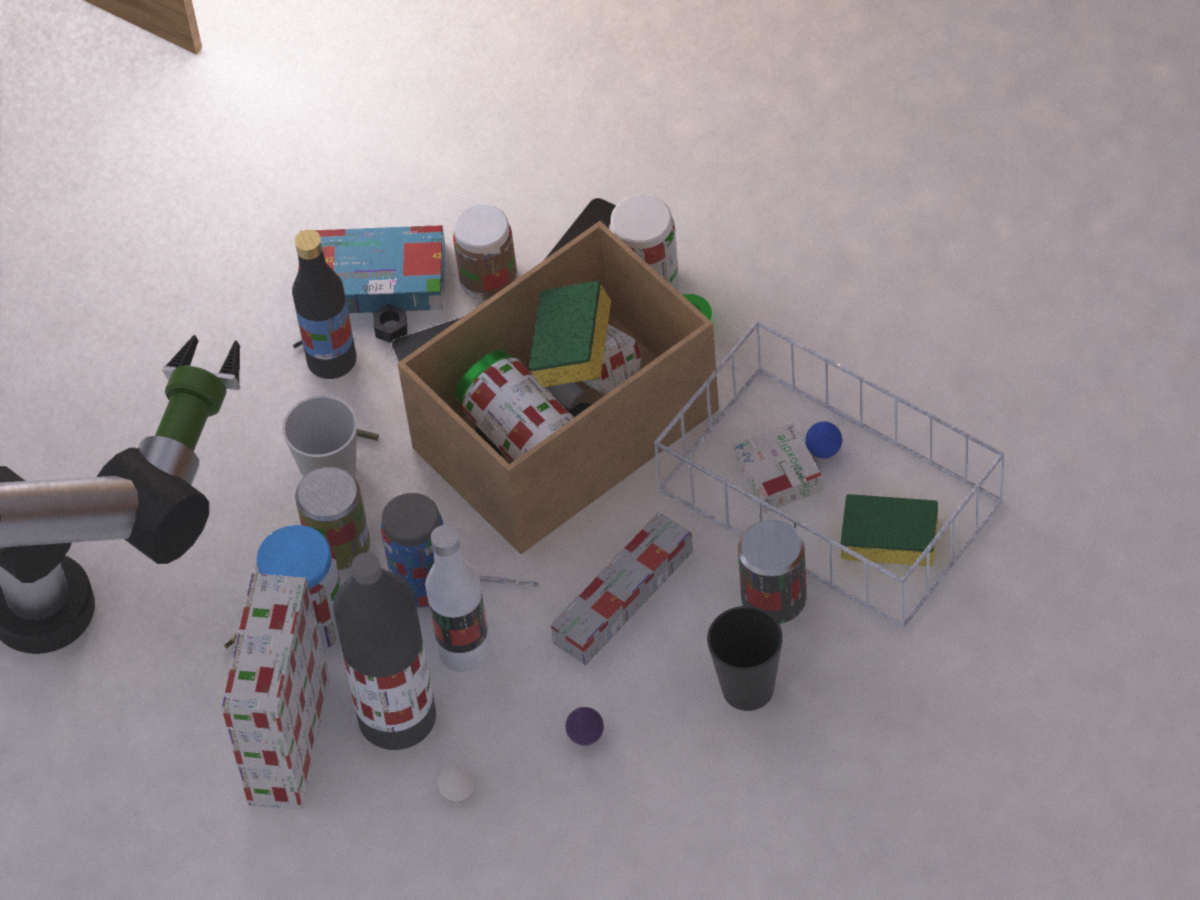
Operator: please estimate depth for the nut at (x=387, y=316)
Reply in plain English.
Robot: It's 4.78 m away.
Operator: Depth to point (x=526, y=318), please. Reply in plain English.
Robot: Close to 4.66 m.
Operator: How far does the camera sit from the jar at (x=509, y=404)? Reply in plain English.
Robot: 4.55 m from the camera.
Operator: the depth at the sponge at (x=889, y=528)? Reply in plain English.
Robot: I'd say 4.53 m.
Operator: From where this photo was taken, how far away is point (x=345, y=442)? Reply in plain English.
Robot: Somewhere near 4.65 m.
Operator: What distance is point (x=1150, y=438) from the camera at? Reply in plain English.
Robot: It's about 4.62 m away.
